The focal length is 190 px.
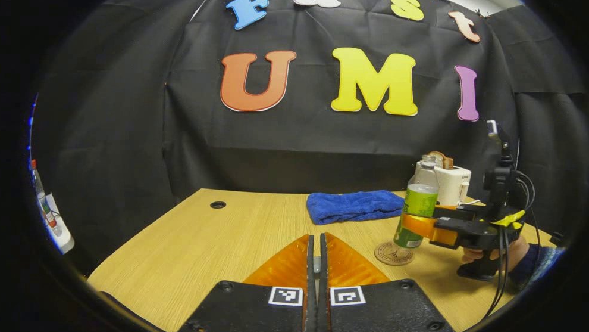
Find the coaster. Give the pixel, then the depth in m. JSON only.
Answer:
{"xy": [394, 254], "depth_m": 0.312}

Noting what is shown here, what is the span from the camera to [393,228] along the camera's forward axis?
0.419 meters

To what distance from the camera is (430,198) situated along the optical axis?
0.216 meters

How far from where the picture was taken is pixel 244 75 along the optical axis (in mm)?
651

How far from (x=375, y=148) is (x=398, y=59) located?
43.6cm

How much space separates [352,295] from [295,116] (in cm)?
65.0

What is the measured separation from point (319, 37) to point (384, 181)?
704 mm

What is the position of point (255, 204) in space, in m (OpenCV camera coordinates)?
(-0.128, 0.142, 0.598)

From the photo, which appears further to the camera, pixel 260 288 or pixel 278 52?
pixel 278 52

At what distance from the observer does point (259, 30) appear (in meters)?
0.624

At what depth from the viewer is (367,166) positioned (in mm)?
652

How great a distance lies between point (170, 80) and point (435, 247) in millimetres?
1118

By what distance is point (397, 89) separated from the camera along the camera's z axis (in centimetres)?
58.6

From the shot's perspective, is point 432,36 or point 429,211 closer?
point 429,211

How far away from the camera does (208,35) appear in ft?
2.020

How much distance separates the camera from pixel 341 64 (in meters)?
0.605

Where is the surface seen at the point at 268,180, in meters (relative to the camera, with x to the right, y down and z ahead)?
(-0.096, 0.063, 0.698)
